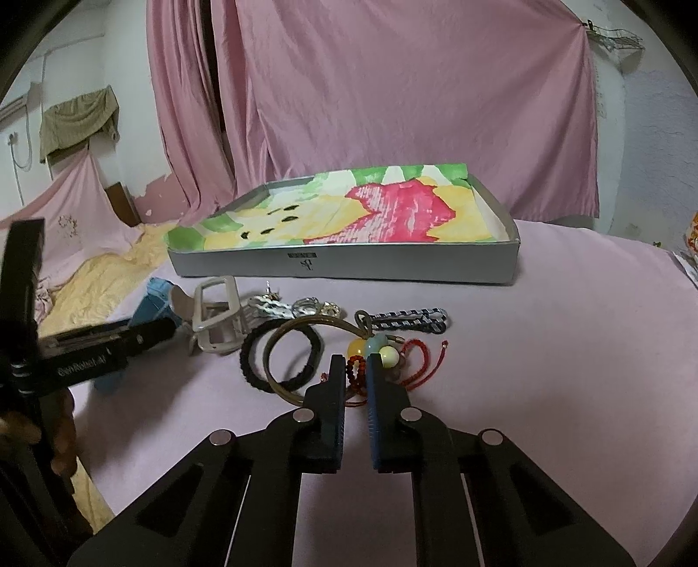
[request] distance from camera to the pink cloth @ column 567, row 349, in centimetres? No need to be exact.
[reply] The pink cloth @ column 567, row 349 sits about 13 centimetres away.
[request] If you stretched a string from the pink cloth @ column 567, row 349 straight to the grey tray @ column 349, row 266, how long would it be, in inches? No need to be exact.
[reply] Around 7 inches.
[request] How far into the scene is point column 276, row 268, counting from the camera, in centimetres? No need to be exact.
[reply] About 22 centimetres.
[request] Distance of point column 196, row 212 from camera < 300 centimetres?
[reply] Yes.
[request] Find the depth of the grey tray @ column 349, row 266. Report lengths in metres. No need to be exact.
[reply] Approximately 0.20 metres.
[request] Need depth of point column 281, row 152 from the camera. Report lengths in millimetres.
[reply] Somewhere near 914 millimetres.
